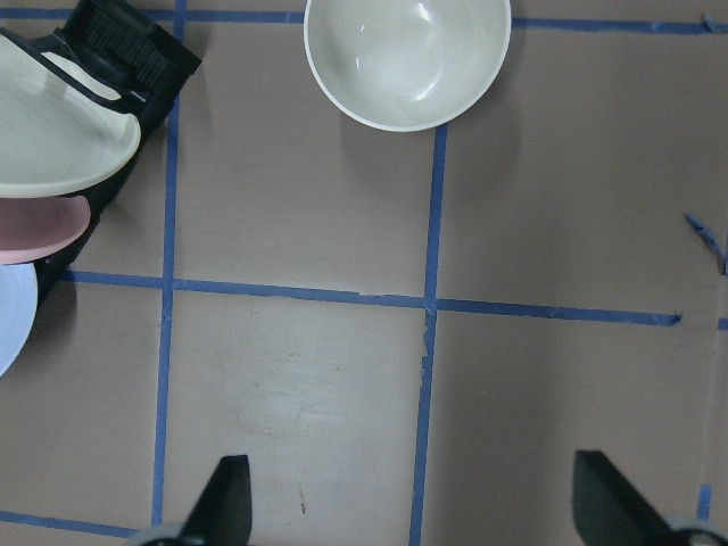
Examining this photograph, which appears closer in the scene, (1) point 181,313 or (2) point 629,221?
(2) point 629,221

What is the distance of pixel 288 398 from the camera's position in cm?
47.7

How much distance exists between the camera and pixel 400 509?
471 millimetres

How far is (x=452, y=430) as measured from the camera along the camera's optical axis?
0.463m

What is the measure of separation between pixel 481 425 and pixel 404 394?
72 millimetres

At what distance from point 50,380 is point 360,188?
1.129 feet

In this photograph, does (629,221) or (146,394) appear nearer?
(629,221)

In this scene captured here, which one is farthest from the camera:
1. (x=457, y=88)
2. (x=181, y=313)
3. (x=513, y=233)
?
(x=181, y=313)

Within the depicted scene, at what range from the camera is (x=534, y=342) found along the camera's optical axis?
1.484 feet

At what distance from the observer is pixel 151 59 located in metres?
0.446

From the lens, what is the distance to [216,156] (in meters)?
0.473

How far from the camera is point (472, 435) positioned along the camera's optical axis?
0.461 metres

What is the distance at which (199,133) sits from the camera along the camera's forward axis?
47.4cm

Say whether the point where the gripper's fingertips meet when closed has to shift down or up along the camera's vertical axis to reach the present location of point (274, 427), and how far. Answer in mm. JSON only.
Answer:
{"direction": "down", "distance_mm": 81}

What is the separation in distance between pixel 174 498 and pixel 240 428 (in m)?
0.094

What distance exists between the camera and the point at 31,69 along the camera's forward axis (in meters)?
0.443

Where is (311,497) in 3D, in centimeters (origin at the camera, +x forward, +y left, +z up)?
(47.9, 5.1, -20.2)

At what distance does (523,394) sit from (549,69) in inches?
10.84

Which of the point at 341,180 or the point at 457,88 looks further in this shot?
the point at 341,180

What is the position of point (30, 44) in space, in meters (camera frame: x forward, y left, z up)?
(0.436, 0.280, 0.192)

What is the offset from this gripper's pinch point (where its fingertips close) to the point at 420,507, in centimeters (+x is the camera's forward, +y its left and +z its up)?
(30.9, -3.5, -15.0)

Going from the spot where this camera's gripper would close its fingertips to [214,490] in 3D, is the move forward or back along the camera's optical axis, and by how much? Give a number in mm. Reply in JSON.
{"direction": "back", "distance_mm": 35}

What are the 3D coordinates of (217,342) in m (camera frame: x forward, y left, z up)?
(0.481, 0.136, -0.062)

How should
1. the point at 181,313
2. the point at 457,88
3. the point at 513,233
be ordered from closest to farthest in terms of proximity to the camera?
the point at 457,88
the point at 513,233
the point at 181,313

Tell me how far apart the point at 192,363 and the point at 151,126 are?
215 mm

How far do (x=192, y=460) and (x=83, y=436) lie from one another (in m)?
0.109

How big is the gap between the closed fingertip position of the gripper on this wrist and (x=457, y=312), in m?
0.306
